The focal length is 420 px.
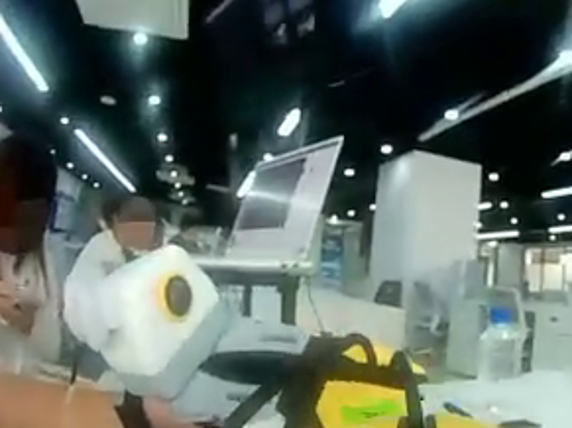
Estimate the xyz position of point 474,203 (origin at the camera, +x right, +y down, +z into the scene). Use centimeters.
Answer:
(237.3, -14.0, 487.3)

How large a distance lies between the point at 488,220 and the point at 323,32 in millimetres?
5025

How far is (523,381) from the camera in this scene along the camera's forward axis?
612mm

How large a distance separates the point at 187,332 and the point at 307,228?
525 mm

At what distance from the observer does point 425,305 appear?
414.1cm

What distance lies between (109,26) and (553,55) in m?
3.646

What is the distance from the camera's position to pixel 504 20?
2.579 metres

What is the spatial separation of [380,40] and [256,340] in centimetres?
59.7

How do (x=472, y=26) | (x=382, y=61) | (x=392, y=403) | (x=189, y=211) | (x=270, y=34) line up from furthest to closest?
(x=189, y=211) > (x=472, y=26) > (x=270, y=34) > (x=382, y=61) > (x=392, y=403)

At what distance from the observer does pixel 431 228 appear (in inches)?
186.13

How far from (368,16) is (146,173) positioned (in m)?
6.191

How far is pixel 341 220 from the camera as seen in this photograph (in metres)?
5.843

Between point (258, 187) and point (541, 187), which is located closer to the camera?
point (258, 187)

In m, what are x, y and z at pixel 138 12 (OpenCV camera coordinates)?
(-1.205, -1.419, 2.709)

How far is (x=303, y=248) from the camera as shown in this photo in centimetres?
72.5

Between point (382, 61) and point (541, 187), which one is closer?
point (382, 61)

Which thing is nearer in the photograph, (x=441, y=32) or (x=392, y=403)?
(x=392, y=403)

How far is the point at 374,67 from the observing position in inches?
27.64

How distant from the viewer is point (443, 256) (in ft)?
15.318

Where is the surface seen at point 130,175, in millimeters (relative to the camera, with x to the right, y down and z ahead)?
(-2517, -576, 6289)

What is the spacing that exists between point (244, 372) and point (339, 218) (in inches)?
223.27

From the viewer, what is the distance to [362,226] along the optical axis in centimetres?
568.6

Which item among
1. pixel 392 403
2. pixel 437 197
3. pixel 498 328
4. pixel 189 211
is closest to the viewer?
pixel 392 403
